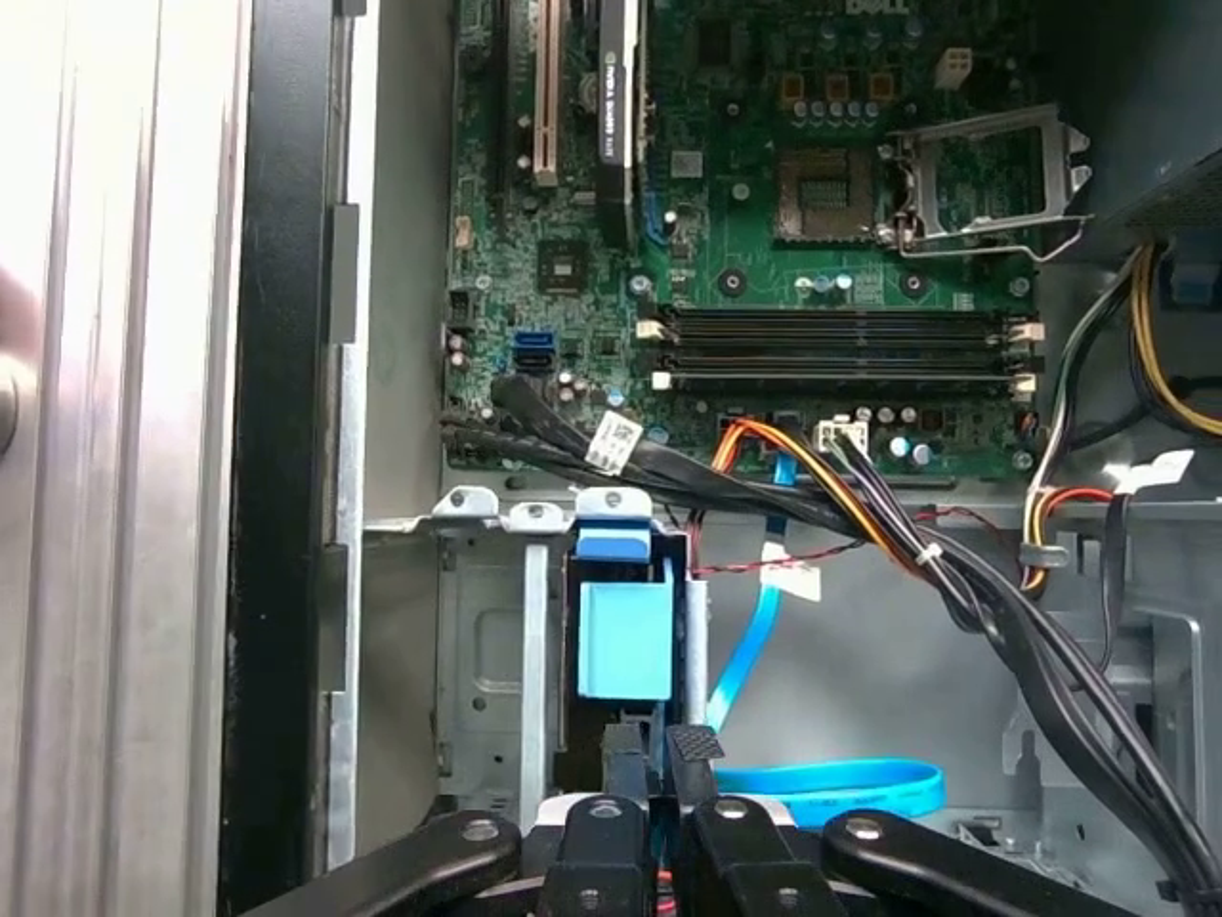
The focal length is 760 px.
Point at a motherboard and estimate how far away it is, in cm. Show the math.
Pixel: (841, 213)
Endpoints: (452, 223), (1057, 244)
Apparent span = √((1057 − 452)² + (244 − 223)²) = 605 px
Physical span ≈ 24.6 cm
Distance from the camera = focal length × physical span ÷ apparent span = 760 × 24.6 ÷ 605 = 30.9 cm
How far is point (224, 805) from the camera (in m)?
0.16
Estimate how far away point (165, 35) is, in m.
0.36
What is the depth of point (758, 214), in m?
0.32
